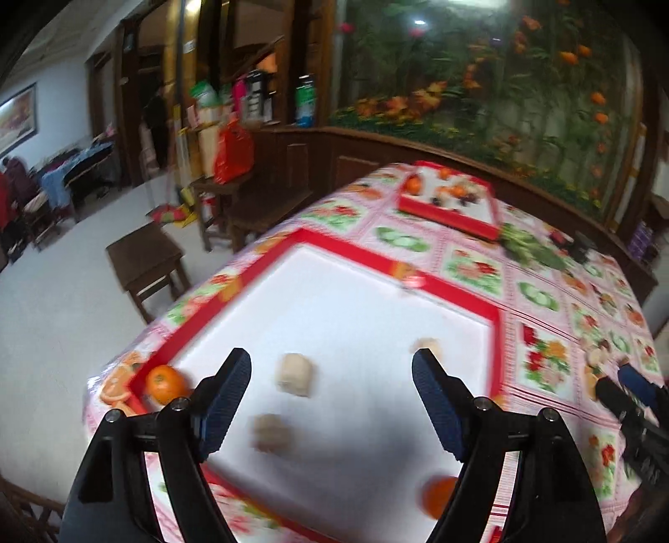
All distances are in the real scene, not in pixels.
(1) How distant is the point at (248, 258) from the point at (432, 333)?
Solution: Roughly 19.7 centimetres
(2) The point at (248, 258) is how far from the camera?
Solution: Roughly 26.5 centimetres
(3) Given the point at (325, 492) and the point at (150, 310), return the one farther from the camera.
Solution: The point at (150, 310)
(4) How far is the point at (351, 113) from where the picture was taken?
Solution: Roughly 104.6 centimetres
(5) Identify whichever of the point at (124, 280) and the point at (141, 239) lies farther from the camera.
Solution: The point at (141, 239)
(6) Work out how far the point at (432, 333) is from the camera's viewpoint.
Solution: Roughly 21.1 centimetres
